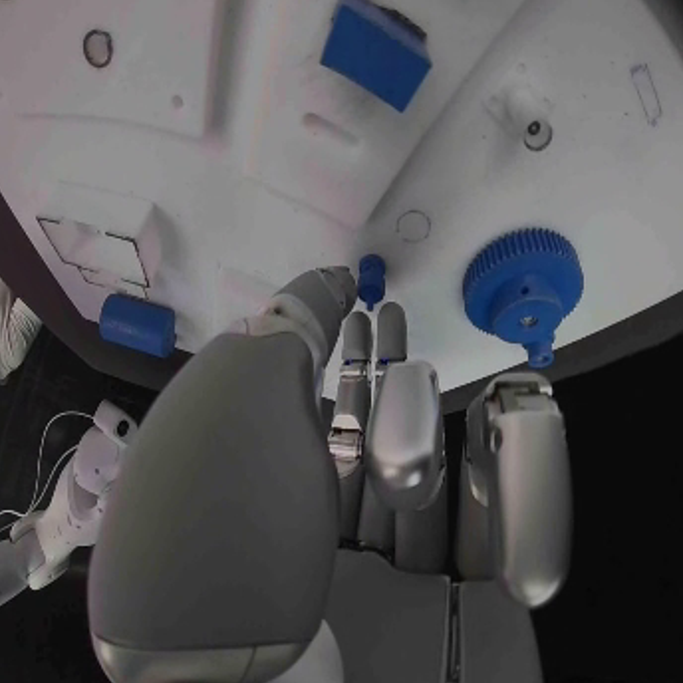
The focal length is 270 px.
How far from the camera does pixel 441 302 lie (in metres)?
0.148

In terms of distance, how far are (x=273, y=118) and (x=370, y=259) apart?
0.067 meters

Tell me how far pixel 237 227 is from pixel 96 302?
0.196m

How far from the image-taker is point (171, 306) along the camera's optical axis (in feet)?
0.621

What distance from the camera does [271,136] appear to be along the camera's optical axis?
81 millimetres

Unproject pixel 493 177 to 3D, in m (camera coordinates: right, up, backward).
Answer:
(0.056, 0.049, -0.087)

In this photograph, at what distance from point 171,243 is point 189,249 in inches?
0.45

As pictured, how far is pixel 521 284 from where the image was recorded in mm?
102

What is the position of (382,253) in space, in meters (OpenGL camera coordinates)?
(0.019, 0.034, -0.127)

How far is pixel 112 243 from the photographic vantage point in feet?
0.337

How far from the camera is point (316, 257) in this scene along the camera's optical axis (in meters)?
0.134

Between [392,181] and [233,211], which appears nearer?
[392,181]

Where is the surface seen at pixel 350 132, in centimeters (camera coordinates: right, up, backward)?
(0.4, 5.3, -7.8)

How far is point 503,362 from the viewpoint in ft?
0.612

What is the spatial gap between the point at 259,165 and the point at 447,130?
66mm

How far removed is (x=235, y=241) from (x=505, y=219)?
0.125 meters

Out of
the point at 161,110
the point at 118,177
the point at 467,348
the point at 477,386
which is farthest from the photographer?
the point at 477,386

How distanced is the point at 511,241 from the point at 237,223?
12.2 cm

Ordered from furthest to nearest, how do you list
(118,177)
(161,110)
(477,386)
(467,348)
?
(477,386), (467,348), (118,177), (161,110)

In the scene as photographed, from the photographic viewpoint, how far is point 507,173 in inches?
3.28

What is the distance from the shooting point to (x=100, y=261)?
0.390 feet

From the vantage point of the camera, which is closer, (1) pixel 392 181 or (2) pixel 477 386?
(1) pixel 392 181

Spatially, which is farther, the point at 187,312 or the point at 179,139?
the point at 187,312
